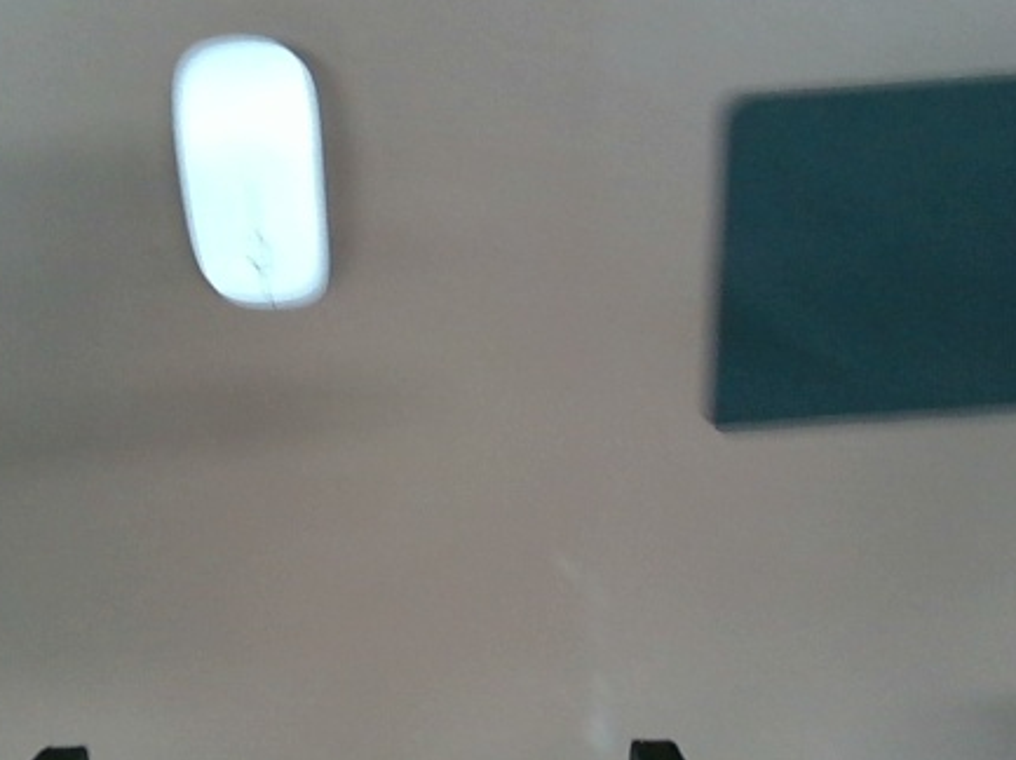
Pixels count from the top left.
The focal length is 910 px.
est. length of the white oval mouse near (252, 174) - 11.8 cm.
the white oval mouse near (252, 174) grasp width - 6.5 cm.
